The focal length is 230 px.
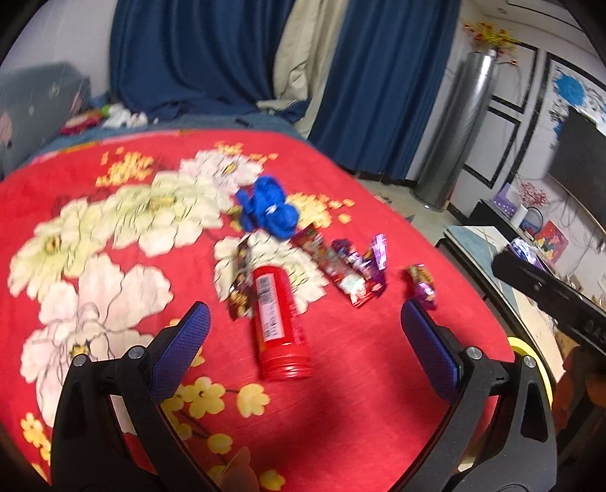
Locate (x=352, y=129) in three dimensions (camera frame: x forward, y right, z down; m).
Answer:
(1.755, 0.413, -0.923)

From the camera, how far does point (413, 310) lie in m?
0.10

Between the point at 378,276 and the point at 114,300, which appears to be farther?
the point at 378,276

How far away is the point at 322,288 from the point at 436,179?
7.714 feet

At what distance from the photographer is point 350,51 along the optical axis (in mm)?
1284

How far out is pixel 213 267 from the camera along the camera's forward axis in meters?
0.20

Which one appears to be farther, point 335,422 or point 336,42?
point 336,42

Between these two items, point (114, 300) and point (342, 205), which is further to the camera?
point (342, 205)

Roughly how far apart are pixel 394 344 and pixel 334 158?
192.0 cm

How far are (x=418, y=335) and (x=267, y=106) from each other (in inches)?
61.48

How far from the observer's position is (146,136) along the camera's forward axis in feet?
1.25

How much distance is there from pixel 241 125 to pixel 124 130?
1.900 ft

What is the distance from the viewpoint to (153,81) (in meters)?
0.92

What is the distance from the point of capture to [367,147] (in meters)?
1.91

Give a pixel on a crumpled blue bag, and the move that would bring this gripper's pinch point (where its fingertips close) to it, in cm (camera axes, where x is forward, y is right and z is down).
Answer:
(271,212), offset (13.5, -3.6, -6.7)

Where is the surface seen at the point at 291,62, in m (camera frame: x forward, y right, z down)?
(1.182, -0.077, -1.148)

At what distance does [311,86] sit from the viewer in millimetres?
1346

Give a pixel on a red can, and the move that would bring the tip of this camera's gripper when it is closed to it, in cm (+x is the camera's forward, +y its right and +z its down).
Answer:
[278, 321], offset (2.2, -1.7, 2.0)

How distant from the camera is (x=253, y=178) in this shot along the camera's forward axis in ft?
1.16
